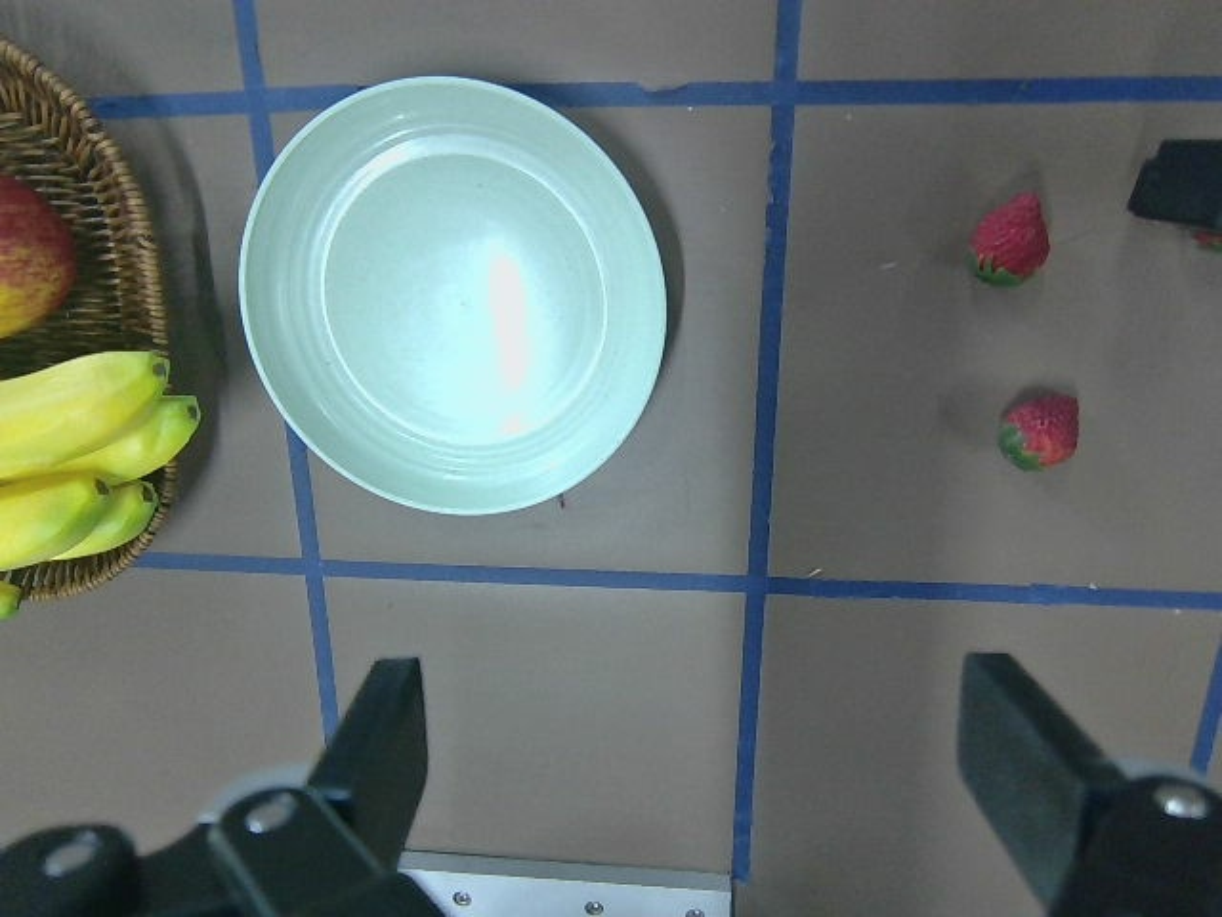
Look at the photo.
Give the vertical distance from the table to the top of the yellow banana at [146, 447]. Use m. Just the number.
0.079
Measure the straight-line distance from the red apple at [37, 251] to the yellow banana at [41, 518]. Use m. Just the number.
0.118
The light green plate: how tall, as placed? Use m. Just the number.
0.024
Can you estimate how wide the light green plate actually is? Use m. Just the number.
0.193
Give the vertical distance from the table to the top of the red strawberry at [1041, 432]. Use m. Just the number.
0.028
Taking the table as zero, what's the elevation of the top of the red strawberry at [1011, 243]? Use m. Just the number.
0.029
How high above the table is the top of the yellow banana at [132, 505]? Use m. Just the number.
0.074
